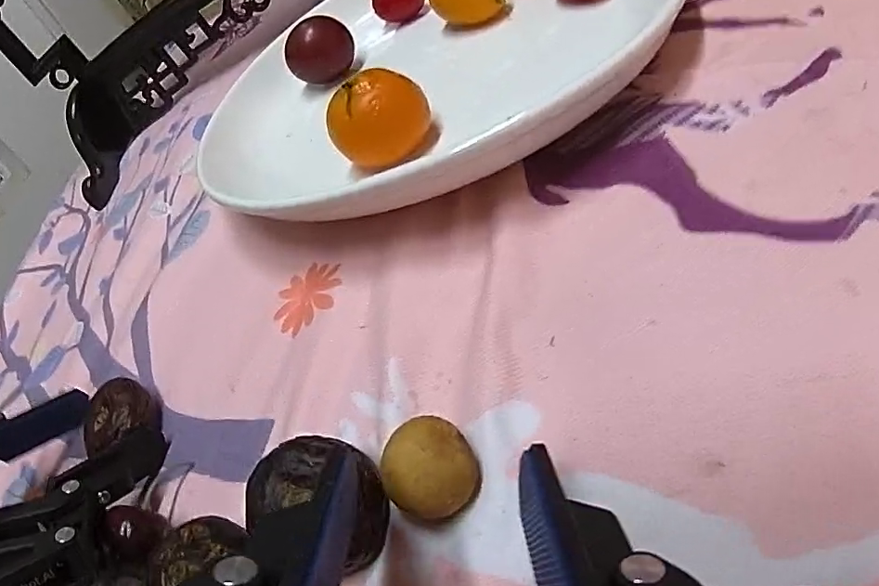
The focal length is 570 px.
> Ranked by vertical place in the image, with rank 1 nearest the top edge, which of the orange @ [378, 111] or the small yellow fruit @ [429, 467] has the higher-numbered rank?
The small yellow fruit
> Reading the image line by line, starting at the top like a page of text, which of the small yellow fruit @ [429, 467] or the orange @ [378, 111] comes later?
The small yellow fruit
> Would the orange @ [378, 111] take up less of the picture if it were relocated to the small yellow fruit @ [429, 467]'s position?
No
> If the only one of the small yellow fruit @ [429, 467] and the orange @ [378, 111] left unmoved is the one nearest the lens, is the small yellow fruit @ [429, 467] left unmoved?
Yes
